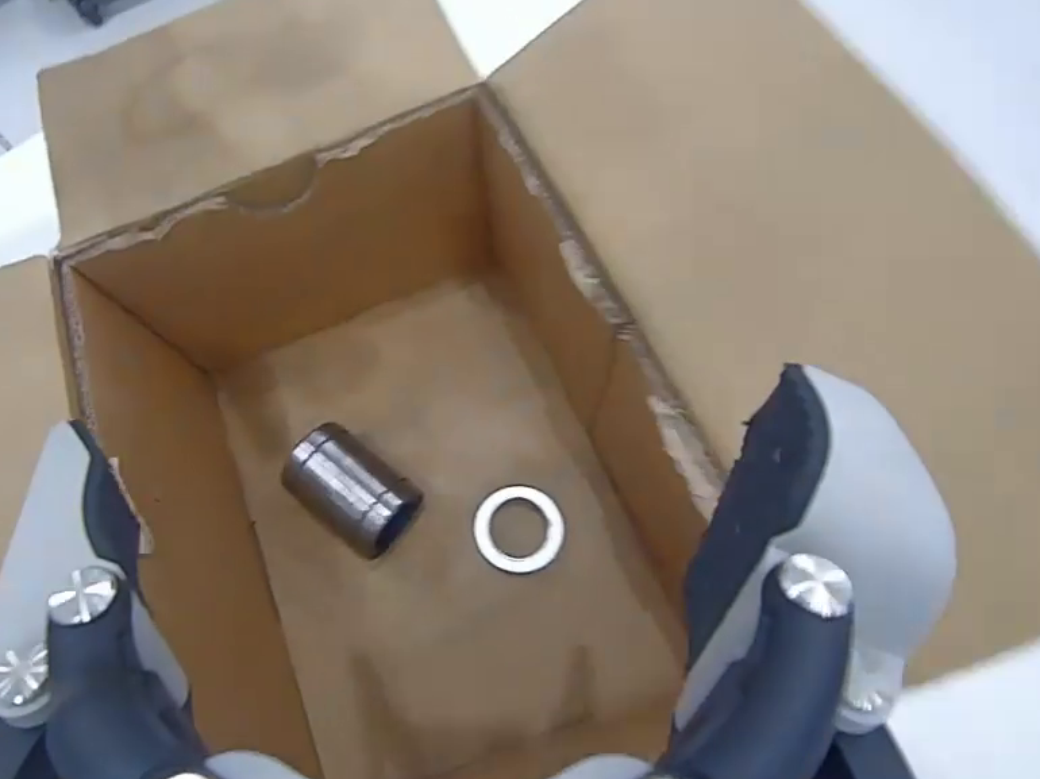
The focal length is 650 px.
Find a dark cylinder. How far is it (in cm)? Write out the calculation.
Location: (350, 489)
Edge pixels: (321, 523), (377, 454)
Size in pixels = √((377 − 321)² + (523 − 454)²) = 89 px
True size ≈ 4.9 cm
Distance = focal length × true size ÷ size in pixels = 650 × 4.9 ÷ 89 = 35.8 cm
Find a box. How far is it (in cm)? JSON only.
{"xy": [150, 332], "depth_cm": 37.1}
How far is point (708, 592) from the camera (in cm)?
9.0
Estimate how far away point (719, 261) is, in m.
0.239
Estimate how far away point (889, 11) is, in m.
1.369
